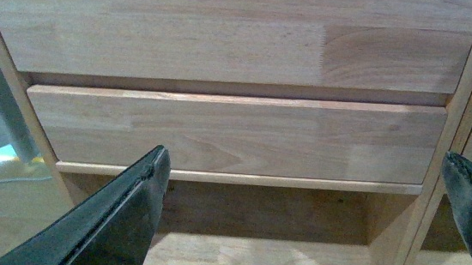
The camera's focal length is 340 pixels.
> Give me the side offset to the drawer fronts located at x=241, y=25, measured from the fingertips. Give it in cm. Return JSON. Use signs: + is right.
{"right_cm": -4.5}
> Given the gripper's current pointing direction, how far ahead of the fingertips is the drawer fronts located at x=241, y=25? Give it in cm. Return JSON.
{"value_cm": 29.3}
